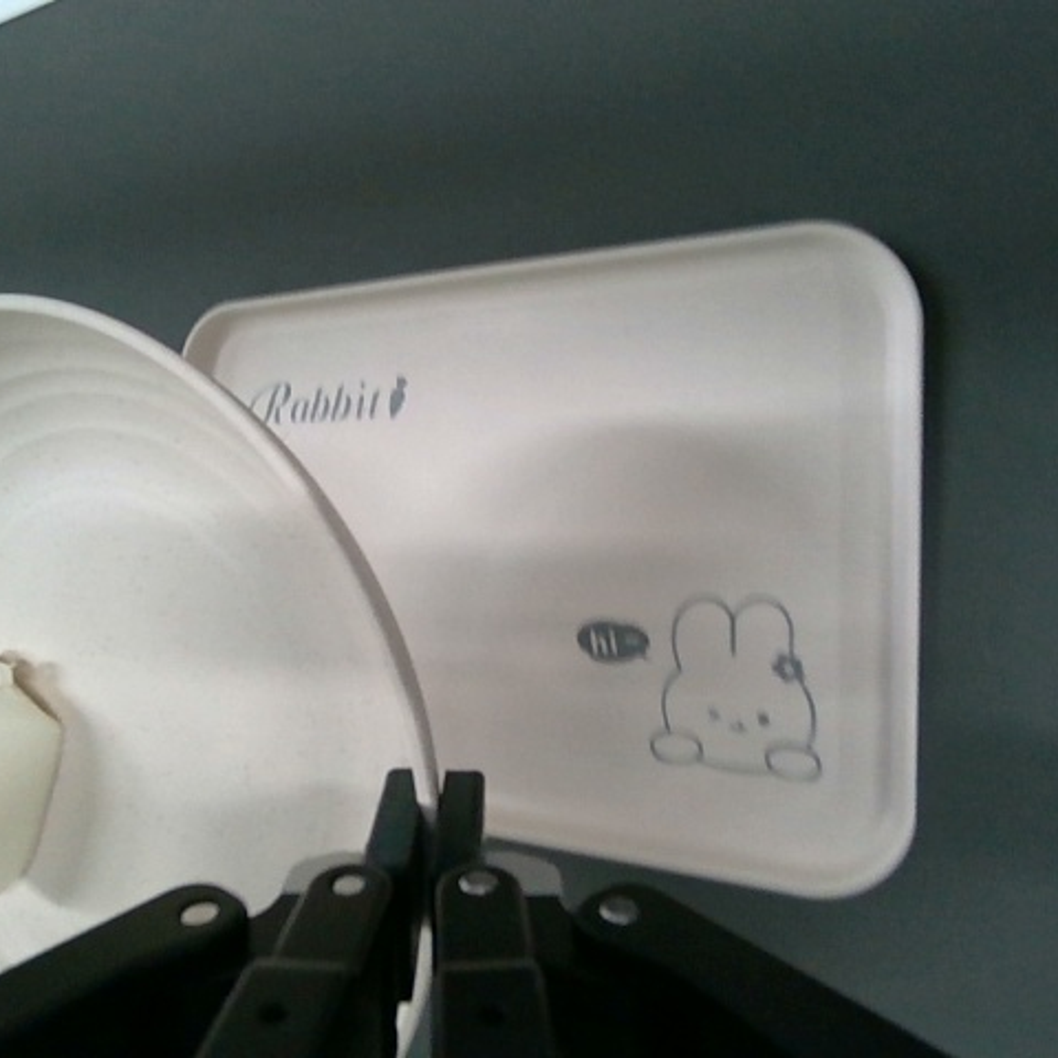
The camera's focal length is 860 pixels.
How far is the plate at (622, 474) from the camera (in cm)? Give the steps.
Actual span ≈ 22.2 cm
Edge pixels: (543, 261), (626, 861)
Span in pixels = sqrt((626 - 543)^2 + (861 - 261)^2) = 606 px
Distance from the camera = focal length * actual span / span in pixels = 860 * 22.2 / 606 = 31.5 cm
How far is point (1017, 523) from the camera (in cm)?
25.4
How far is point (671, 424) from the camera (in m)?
0.293
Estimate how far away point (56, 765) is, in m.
0.197
